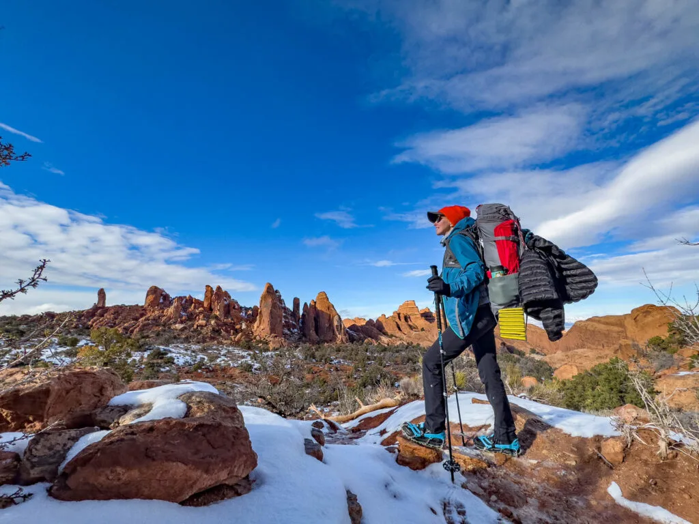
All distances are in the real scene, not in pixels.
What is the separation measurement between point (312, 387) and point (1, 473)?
592 inches

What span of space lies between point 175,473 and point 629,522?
11.6 ft

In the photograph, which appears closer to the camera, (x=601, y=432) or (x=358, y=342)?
(x=601, y=432)

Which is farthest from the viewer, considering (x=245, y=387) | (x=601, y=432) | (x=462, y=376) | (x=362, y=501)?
(x=245, y=387)

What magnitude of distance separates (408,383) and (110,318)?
4969cm

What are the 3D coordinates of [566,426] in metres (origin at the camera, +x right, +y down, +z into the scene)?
(2.75, 2.09, 3.94)

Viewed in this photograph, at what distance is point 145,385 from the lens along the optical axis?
3508mm

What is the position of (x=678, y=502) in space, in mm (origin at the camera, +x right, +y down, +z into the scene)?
(2822, 2066, 2664)

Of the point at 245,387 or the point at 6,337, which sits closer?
the point at 6,337

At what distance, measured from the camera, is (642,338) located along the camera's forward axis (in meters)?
28.9

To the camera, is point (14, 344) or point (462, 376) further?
point (462, 376)

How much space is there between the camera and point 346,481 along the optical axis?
2518mm

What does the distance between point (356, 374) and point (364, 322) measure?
152 ft

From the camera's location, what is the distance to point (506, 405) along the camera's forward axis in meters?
3.21

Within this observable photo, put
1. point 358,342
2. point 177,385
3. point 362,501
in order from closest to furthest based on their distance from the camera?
1. point 362,501
2. point 177,385
3. point 358,342

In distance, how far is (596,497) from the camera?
288cm

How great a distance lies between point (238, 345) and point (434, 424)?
38.3 m

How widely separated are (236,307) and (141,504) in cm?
5311

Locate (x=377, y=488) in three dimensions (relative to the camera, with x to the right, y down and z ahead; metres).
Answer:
(0.23, 1.92, 2.63)

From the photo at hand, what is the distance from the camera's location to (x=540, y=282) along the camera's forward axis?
8.98 ft

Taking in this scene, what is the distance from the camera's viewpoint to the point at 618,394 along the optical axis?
9.03 metres

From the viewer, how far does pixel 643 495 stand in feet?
9.21

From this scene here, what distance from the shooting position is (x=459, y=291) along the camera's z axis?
9.46ft
